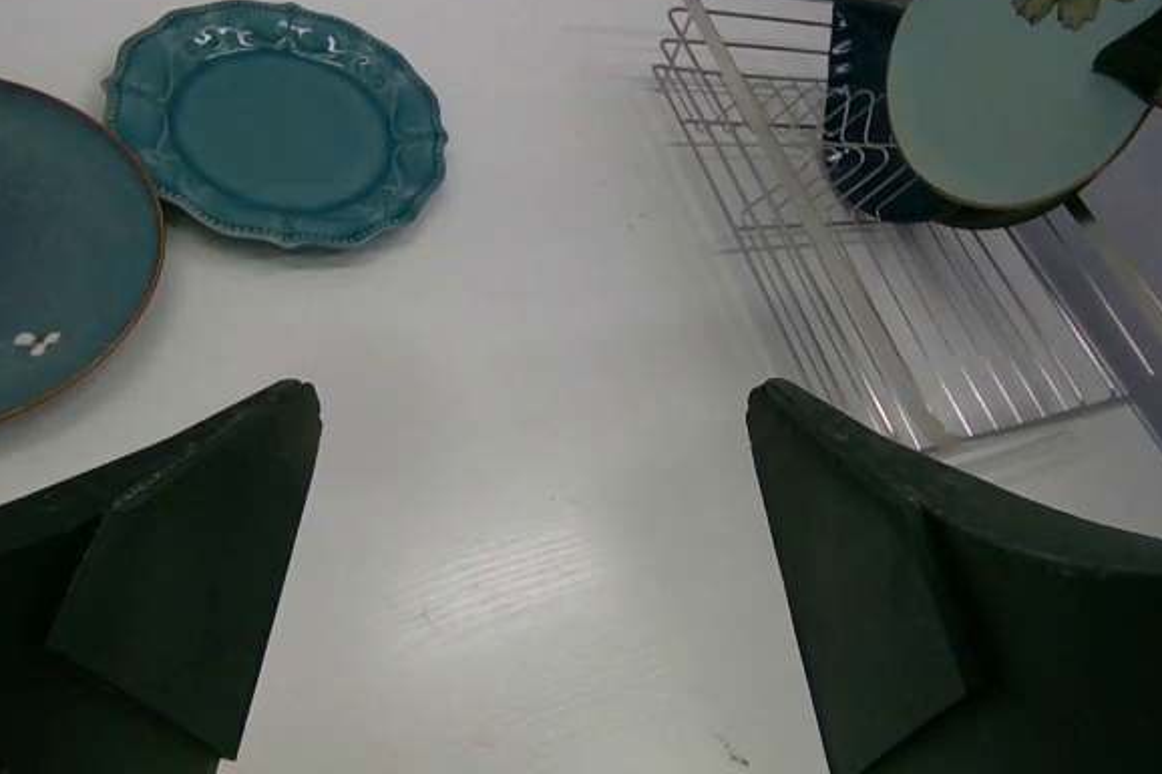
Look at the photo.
Q: Quick one: is the scalloped plate at (274, 121) under 11 cm wide? Yes or no?
A: No
Q: Estimate the distance from the camera to the navy plate at (39, 212). (Unit: cm) Round it. Use a full sentence.
A: The photo places the navy plate at (39, 212) at a depth of 41 cm.
